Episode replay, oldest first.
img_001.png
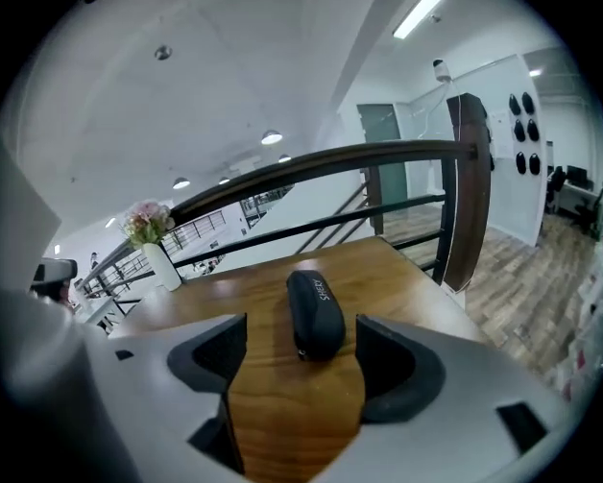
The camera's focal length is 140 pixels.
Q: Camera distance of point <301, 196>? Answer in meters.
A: 1.90m
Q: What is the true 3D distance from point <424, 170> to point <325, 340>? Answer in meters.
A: 3.53m
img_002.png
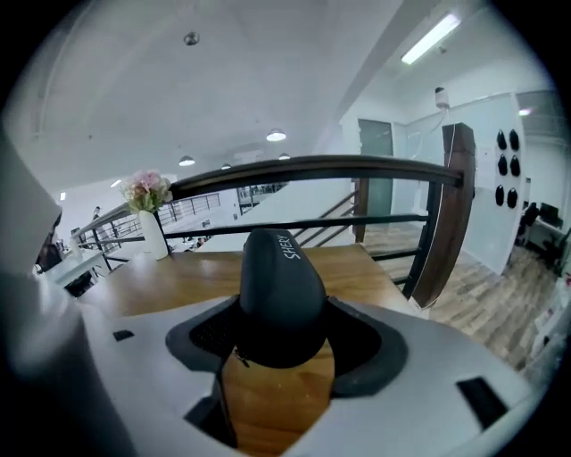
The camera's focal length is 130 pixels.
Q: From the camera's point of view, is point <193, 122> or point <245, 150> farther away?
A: Point <245, 150>
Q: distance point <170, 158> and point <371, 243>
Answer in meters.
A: 6.77m
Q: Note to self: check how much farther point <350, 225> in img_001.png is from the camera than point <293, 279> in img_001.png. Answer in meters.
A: 1.70m
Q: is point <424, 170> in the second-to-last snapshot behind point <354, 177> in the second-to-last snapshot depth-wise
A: Yes
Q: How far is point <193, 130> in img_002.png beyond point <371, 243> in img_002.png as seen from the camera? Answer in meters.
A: 1.25m
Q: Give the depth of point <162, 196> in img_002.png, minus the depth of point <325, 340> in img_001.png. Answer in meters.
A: 0.27m
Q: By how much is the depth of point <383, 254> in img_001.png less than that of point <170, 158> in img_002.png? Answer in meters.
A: 3.55m
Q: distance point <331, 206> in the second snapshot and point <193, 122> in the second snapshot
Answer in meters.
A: 4.43m
